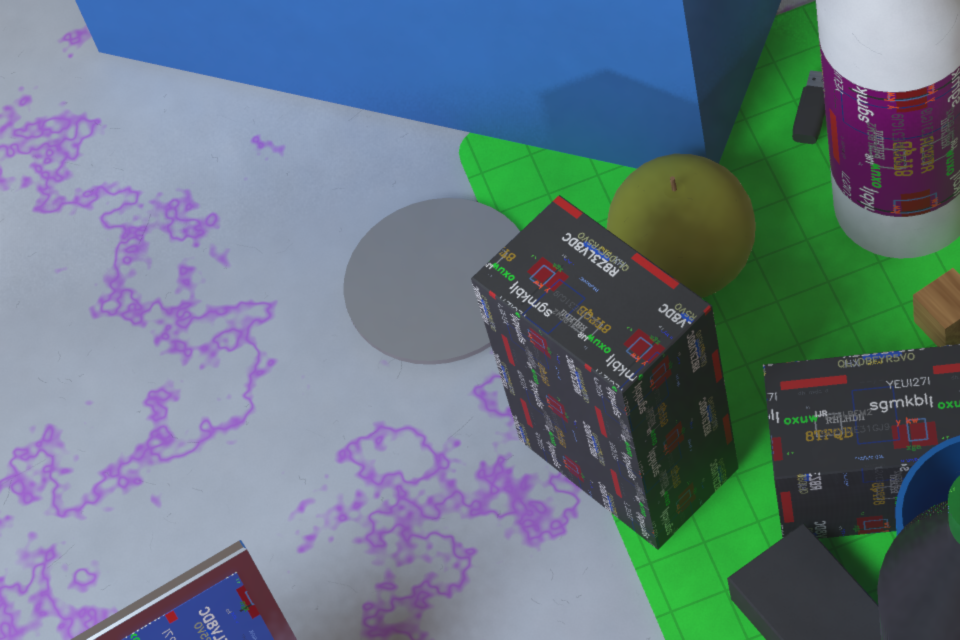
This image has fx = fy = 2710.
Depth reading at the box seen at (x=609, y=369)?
Depth: 124 centimeters.
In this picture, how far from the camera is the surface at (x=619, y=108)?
Roughly 145 centimeters from the viewpoint.
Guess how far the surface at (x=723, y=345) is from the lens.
Maybe 143 centimeters.
